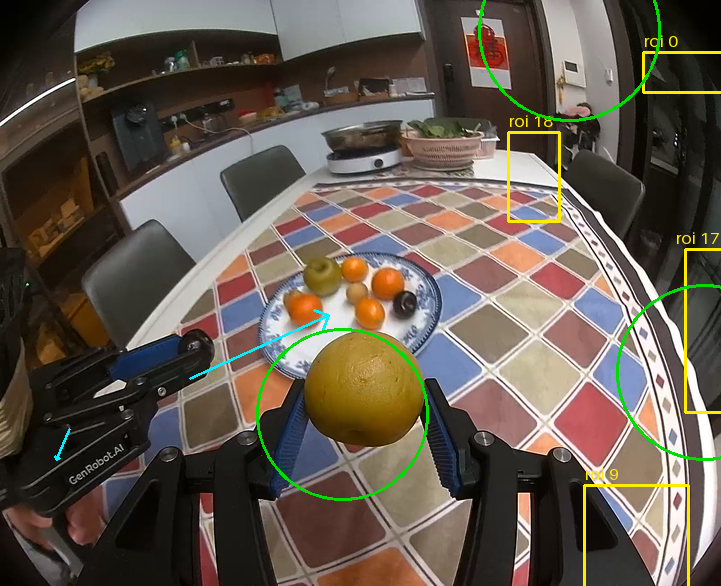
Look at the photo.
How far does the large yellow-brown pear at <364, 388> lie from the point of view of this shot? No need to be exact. 96 mm
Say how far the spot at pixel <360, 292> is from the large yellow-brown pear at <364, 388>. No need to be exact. 231 mm
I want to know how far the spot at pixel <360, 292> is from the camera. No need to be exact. 321 mm
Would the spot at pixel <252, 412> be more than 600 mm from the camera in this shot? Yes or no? no
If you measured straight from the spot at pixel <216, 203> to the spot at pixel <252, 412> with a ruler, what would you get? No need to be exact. 1146 mm
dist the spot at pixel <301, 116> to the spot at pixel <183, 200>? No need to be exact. 1149 mm
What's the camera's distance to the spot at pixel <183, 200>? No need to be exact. 891 mm
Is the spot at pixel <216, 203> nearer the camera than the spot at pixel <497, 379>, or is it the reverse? the spot at pixel <497, 379>
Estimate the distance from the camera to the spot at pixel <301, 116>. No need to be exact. 1546 mm
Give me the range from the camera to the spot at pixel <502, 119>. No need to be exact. 1635 mm
